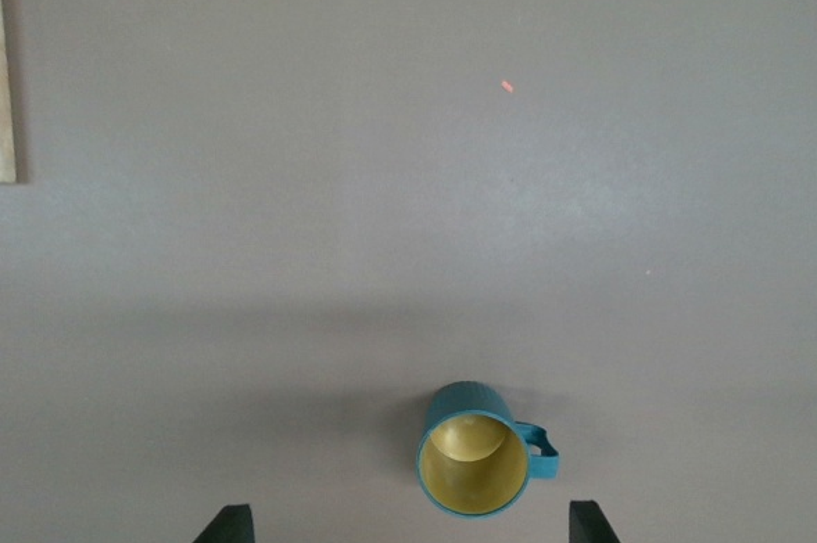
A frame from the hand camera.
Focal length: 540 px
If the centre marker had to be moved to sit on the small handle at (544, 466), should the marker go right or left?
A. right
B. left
A.
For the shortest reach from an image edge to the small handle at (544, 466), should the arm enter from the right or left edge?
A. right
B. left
A.
